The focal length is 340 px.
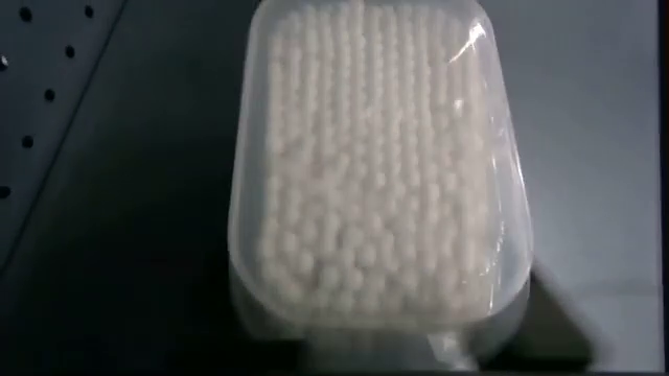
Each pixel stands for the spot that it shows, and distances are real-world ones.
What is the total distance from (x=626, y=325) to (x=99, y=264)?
231 mm

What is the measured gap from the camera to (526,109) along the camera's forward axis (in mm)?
161

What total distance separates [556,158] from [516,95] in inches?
1.38

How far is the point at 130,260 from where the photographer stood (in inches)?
6.59

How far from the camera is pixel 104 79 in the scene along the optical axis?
190 millimetres

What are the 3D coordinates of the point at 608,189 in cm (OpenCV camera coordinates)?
(11.9, -0.1, 14.6)

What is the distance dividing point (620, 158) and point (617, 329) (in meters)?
0.07

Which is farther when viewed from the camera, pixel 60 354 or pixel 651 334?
pixel 60 354

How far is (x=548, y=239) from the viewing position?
0.471 ft

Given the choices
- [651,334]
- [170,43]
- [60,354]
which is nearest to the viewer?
[651,334]

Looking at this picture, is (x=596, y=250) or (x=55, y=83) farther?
(x=55, y=83)

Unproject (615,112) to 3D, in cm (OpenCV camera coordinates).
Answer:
(13.0, -3.7, 15.5)

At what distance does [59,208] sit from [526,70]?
24.3cm

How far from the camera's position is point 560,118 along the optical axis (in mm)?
158

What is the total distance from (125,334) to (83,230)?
0.06 m

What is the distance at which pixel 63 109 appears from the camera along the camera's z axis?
17.8cm

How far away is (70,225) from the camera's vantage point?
6.69 inches

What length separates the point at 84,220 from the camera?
0.561 feet

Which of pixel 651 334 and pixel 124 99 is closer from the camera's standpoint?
pixel 651 334

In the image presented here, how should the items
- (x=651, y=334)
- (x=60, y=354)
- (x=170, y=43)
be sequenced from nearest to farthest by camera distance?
1. (x=651, y=334)
2. (x=60, y=354)
3. (x=170, y=43)

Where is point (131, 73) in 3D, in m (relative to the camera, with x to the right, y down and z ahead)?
(-0.114, -0.067, 0.193)

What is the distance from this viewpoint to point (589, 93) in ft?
0.52

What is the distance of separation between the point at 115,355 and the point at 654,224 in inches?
9.56
